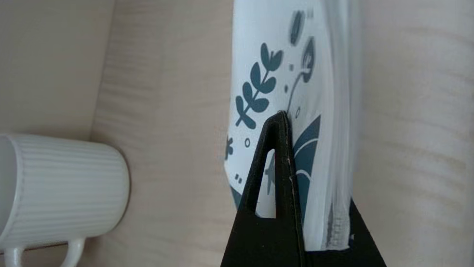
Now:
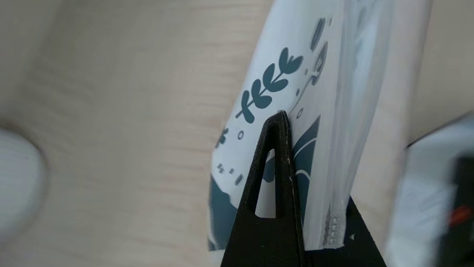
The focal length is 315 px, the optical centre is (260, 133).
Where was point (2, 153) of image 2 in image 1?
[91, 161]
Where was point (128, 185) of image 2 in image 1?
[196, 172]
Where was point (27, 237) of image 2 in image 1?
[127, 228]
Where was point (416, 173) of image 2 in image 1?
out of view
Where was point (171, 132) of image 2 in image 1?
[223, 114]
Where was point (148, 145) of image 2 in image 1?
[205, 131]
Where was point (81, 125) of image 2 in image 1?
[148, 124]
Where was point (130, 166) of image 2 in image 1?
[194, 154]
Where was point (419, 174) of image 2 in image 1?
out of view
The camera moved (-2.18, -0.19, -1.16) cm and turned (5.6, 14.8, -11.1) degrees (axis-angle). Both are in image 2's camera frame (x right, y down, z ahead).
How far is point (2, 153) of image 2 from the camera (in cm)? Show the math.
In image 1: (91, 161)
Lens distortion: small
Without the rotation = (91, 161) rotated by (-5.6, -14.8, 11.1) degrees = (-42, 152)
Shift in x = -42 - 2 = -44 px
Pixels from centre = -42 - 260 = -302 px
Depth = (focal length * move right - pixels from centre * move ahead) / shift = (315 * (-2.18) - (-302) * (-1.16)) / (-44) = (-686.7 - 350.32) / (-44) = -1037.02 / (-44) = 23.6 cm
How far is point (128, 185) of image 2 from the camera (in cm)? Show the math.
In image 1: (196, 172)
Lens distortion: small
Without the rotation = (196, 172) rotated by (-5.6, -14.8, 11.1) degrees = (92, 186)
Shift in x = 92 - 128 = -36 px
Pixels from centre = 92 - 260 = -168 px
Depth = (focal length * move right - pixels from centre * move ahead) / shift = (315 * (-2.18) - (-168) * (-1.16)) / (-36) = (-686.7 - 194.88) / (-36) = -881.58 / (-36) = 24.5 cm
